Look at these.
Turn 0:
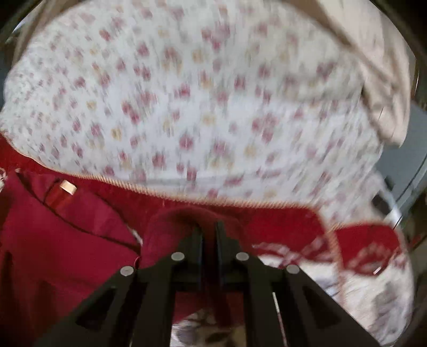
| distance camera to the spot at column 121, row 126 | 27.4 cm |
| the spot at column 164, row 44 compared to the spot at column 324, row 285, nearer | the spot at column 324, row 285 |
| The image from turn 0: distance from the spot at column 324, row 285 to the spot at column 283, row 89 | 38.9 cm |
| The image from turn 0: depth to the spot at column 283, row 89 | 28.7 cm |
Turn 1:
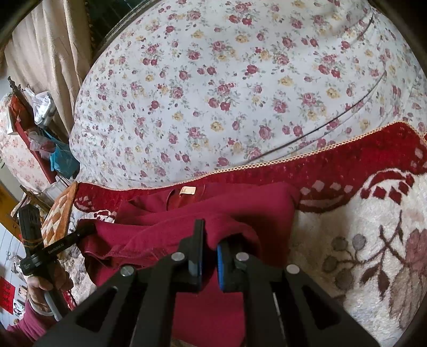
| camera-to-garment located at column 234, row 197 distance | 23.0 cm |
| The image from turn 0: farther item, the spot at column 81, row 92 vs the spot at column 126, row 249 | the spot at column 81, row 92 |
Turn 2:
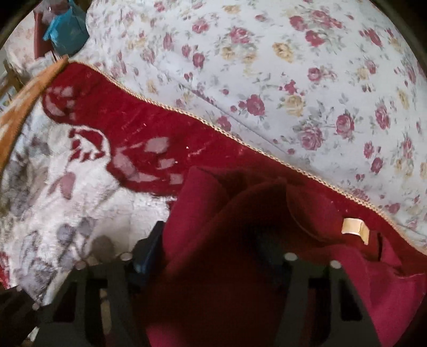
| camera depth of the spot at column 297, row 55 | 11.7 cm |
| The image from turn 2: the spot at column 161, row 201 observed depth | 14.4 cm |
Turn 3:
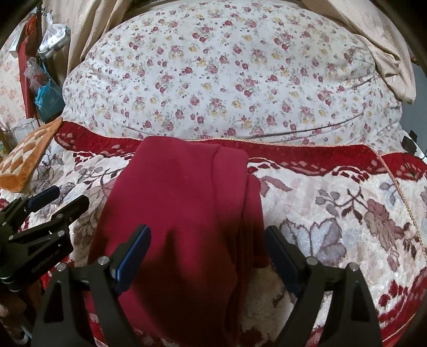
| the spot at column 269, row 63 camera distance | 36.9 cm |
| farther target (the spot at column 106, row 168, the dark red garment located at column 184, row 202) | the spot at column 106, row 168 |
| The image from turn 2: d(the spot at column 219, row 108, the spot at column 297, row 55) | 12.2 cm |
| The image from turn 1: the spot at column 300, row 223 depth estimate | 19.8 cm |
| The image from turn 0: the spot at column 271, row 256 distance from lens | 23.2 cm |
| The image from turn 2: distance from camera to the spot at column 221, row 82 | 17.5 cm |
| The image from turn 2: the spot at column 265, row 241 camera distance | 8.6 cm |
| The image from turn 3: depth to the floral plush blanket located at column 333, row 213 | 21.3 cm |
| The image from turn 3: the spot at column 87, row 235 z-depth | 20.1 cm |
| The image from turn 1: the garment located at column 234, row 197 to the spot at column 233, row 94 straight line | 21.8 cm |
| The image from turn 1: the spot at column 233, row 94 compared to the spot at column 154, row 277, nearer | the spot at column 154, row 277 |
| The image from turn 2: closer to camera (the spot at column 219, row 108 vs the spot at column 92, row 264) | the spot at column 92, row 264 |
